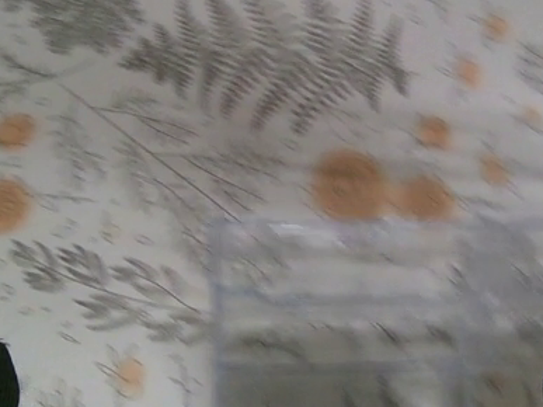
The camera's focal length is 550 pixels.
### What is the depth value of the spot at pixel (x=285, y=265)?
approximately 27.5 centimetres

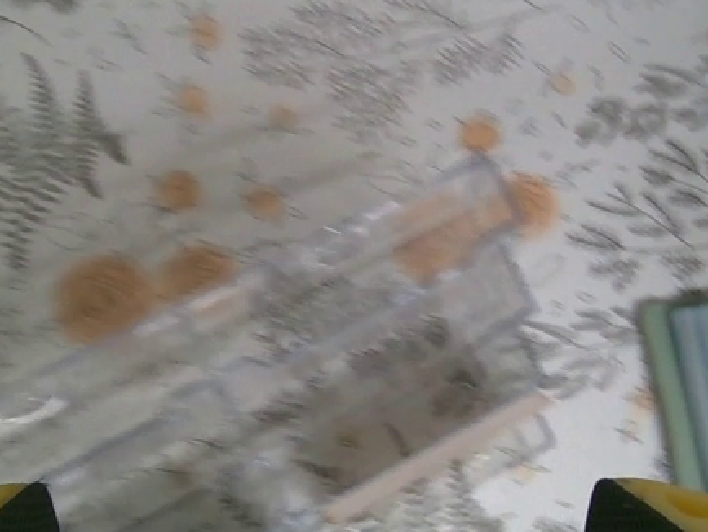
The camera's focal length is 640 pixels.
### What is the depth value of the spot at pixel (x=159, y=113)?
approximately 28.1 centimetres

